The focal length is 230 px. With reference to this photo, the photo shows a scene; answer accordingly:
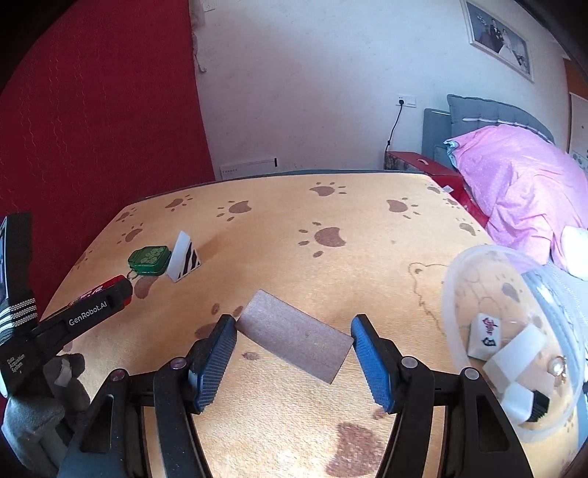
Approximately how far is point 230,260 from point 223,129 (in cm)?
138.7

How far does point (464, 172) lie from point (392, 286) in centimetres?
130.7

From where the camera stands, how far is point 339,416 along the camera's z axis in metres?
0.129

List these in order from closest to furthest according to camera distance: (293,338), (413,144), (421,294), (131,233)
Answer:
(293,338) < (421,294) < (131,233) < (413,144)

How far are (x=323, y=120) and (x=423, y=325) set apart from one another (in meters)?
1.463

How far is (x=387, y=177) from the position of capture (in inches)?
16.65

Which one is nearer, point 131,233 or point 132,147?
point 131,233

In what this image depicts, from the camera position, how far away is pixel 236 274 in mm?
244

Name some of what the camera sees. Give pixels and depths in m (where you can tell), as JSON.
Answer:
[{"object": "clear bowl", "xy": [455, 279]}, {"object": "white wedge", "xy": [183, 257], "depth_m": 0.238}, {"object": "brown block", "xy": [296, 344], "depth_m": 0.106}]

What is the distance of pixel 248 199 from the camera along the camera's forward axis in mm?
379

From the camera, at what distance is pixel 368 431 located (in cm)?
11.7

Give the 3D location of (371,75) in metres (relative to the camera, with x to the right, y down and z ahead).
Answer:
(0.497, -1.204, 1.054)

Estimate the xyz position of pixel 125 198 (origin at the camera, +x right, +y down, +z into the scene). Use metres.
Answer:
(-0.511, -0.183, 0.523)

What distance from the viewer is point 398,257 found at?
244 mm

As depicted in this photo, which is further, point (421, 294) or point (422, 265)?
point (422, 265)

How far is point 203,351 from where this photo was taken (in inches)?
3.11

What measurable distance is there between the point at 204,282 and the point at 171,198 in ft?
1.033

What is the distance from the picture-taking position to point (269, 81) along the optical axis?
3.583 feet
